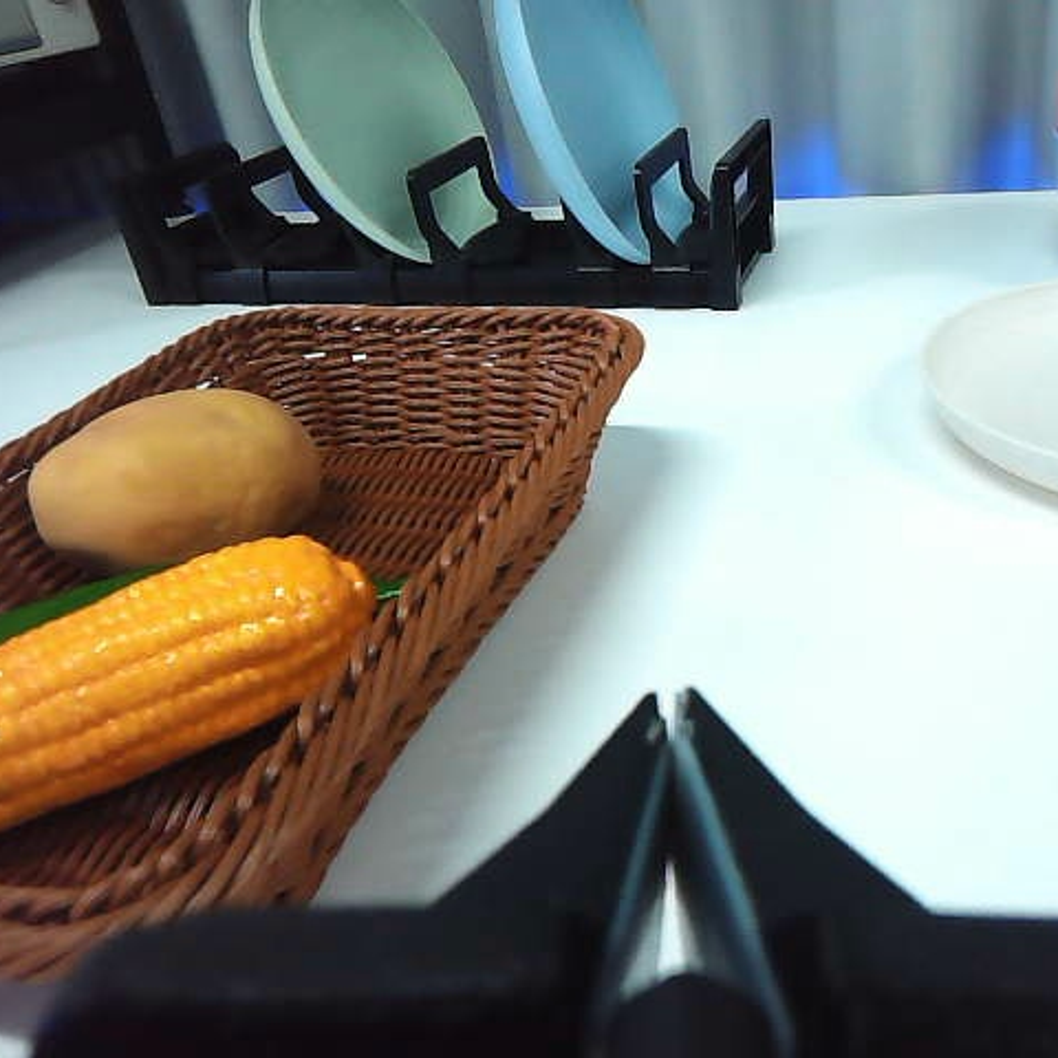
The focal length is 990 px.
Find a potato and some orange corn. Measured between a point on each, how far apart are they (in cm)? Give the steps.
Potato: pixel (192, 472), depth: about 30.4 cm
Orange corn: pixel (162, 671), depth: about 23.9 cm
Gap in the image plane: about 5.6 cm
Depth gap = 30.4 - 23.9 = 6.5 cm
Distance = sqrt(gap in the image plane^2 + depth gap^2) = sqrt(5.6^2 + 6.5^2) = 8.6 cm
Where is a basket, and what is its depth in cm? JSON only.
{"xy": [457, 419], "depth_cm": 40.4}
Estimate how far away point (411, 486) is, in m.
0.390
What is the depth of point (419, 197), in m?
0.577
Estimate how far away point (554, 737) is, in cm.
28.3
